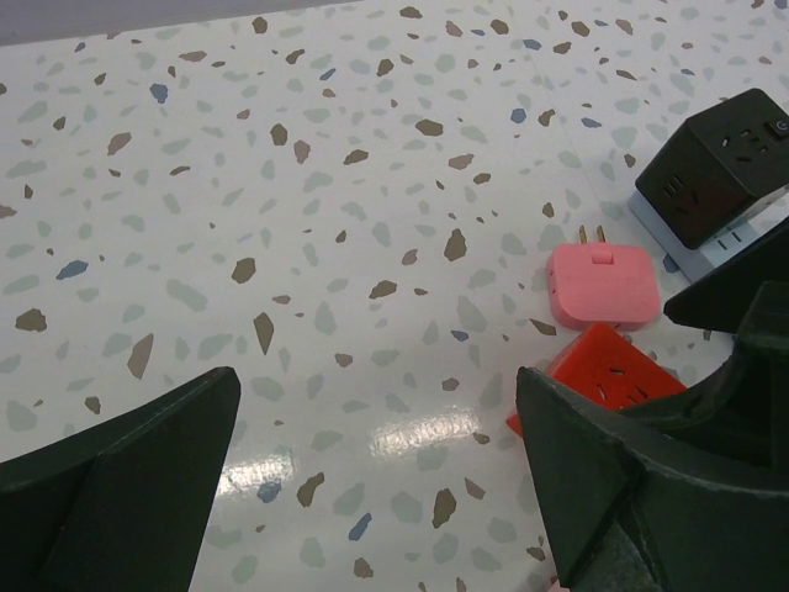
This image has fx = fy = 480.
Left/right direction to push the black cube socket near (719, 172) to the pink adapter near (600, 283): left.
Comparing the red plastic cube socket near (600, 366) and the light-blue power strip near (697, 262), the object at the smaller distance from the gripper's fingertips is the red plastic cube socket.
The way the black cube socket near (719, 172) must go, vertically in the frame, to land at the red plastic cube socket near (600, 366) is down.
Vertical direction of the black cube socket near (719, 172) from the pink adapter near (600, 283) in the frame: up
